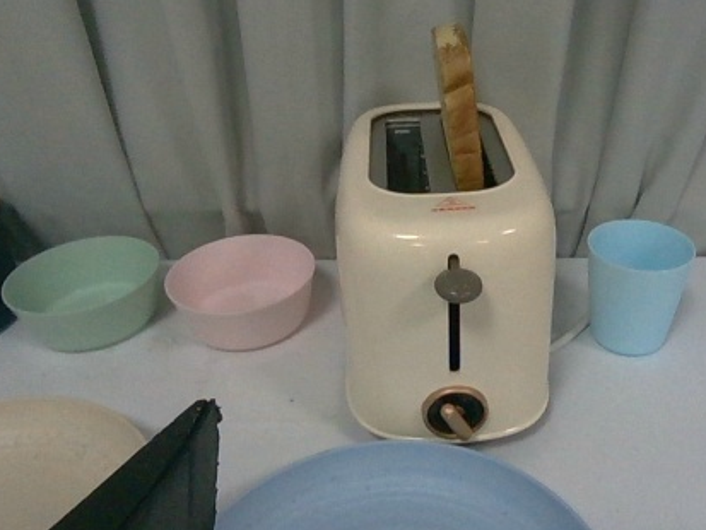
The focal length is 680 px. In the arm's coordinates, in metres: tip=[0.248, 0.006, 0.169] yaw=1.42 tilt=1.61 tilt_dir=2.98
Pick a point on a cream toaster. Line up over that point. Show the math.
Cream toaster: at (445, 269)
Going straight down, the gripper lands: below the picture
Gap right in the picture ~ 0.005 m
Gap up in the picture ~ 0.234 m
Picture right, in the arm's axes = (cos(yaw), sin(yaw)) = (cos(1.42), sin(1.42)) = (0.150, 0.989)
Picture up, in the arm's axes = (-sin(yaw), cos(yaw)) = (-0.989, 0.150)
Move = gap right * picture right + gap up * picture up = 0.005 * (0.150, 0.989) + 0.234 * (-0.989, 0.150) = (-0.231, 0.040) m
New position = tip + move = (0.248, 0.006) + (-0.231, 0.040) = (0.017, 0.046) m
Distance to move = sqrt((-0.231)**2 + 0.040**2) = 0.234 m
Lined up before moving (within 0.02 m)? 0.234 >= 0.02, so no
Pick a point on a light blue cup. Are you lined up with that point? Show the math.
Light blue cup: at (631, 312)
Going straight down, the gripper lands: below the picture
Gap right in the picture ~ 0.141 m
Gap up in the picture ~ 0.330 m
Picture right, in the arm's axes = (cos(yaw), sin(yaw)) = (cos(1.42), sin(1.42)) = (0.150, 0.989)
Picture up, in the arm's axes = (-sin(yaw), cos(yaw)) = (-0.989, 0.150)
Move = gap right * picture right + gap up * picture up = 0.141 * (0.150, 0.989) + 0.330 * (-0.989, 0.150) = (-0.305, 0.189) m
New position = tip + move = (0.248, 0.006) + (-0.305, 0.189) = (-0.057, 0.195) m
Distance to move = sqrt((-0.305)**2 + 0.189**2) = 0.359 m
Lined up (within 0.02 m)? 0.359 >= 0.02, so no
